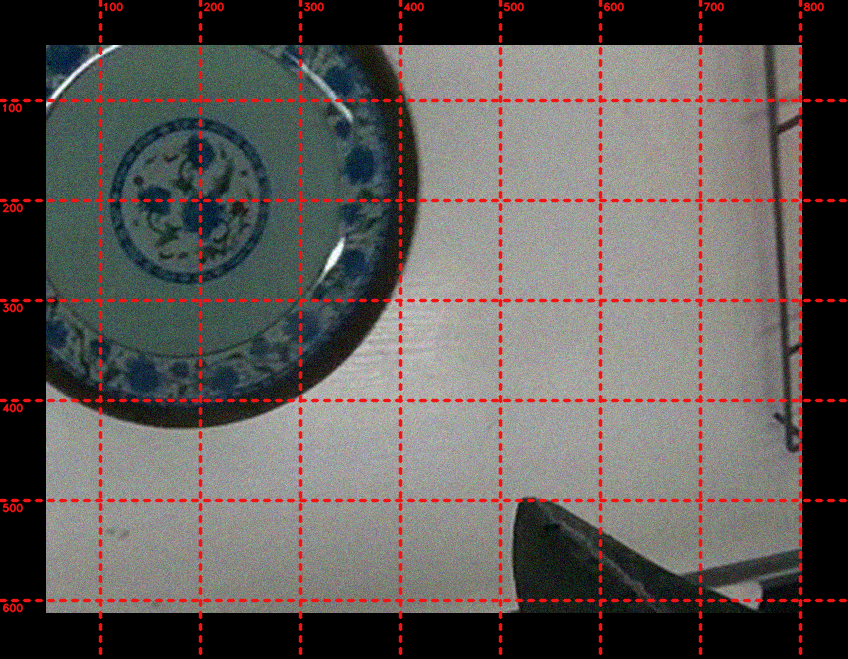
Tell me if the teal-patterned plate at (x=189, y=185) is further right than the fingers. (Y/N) N
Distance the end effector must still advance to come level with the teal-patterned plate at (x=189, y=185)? 0.162 m
